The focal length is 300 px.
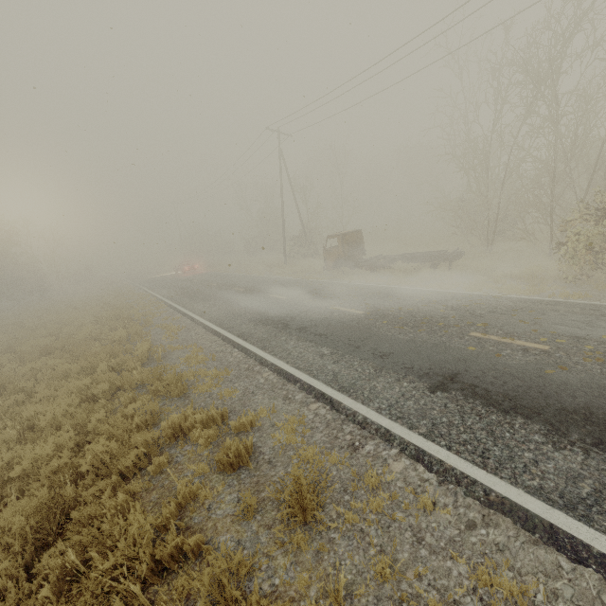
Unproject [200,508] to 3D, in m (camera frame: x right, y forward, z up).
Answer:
(-1.36, 4.00, -2.72)

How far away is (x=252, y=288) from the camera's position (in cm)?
1825

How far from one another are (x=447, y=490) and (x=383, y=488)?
0.75m

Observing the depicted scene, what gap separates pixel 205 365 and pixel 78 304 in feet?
69.7

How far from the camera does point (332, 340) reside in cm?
822

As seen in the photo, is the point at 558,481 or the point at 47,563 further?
the point at 47,563

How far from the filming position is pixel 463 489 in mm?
3576

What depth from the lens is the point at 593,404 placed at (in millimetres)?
4246

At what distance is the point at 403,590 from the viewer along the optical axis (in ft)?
9.09

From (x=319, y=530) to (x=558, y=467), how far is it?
2.83 m

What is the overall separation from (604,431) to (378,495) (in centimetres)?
296

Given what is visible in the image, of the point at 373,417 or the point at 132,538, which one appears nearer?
the point at 132,538

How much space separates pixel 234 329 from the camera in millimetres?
11039

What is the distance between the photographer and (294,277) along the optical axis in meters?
20.8

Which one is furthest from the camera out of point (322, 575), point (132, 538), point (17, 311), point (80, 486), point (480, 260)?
point (17, 311)

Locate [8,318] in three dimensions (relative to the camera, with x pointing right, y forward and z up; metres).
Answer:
(-22.12, 22.80, -1.18)

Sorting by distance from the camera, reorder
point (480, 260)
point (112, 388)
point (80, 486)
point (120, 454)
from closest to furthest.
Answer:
point (80, 486), point (120, 454), point (112, 388), point (480, 260)

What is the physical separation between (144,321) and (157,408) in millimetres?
9847

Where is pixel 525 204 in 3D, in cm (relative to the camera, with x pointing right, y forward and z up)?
(1016, 1386, 453)

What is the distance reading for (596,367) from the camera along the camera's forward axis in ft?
16.5

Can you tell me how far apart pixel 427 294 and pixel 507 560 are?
900 cm

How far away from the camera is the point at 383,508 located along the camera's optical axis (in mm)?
3566

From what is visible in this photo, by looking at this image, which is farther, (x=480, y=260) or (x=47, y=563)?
(x=480, y=260)
